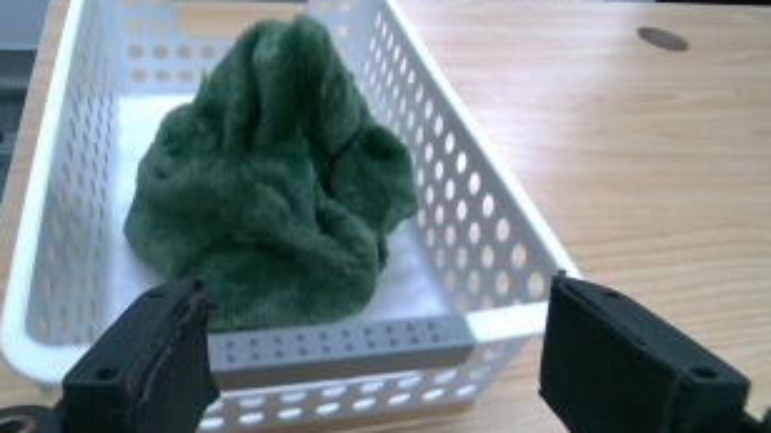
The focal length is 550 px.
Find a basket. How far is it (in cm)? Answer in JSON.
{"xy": [466, 196], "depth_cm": 23.3}
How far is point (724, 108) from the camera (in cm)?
43.7
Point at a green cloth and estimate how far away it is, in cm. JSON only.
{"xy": [274, 181], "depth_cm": 20.0}
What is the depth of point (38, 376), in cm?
13.2
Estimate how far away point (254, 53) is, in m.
0.202
